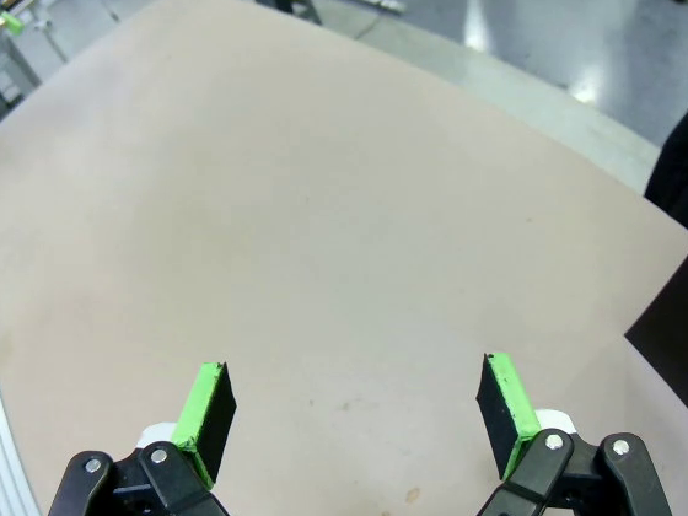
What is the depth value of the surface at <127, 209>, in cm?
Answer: 46.1 centimeters
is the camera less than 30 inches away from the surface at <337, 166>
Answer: Yes
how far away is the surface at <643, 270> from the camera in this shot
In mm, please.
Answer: 304 millimeters
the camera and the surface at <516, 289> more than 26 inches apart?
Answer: No
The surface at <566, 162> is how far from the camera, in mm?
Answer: 370 millimeters
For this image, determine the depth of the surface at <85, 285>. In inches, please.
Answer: 16.4 inches
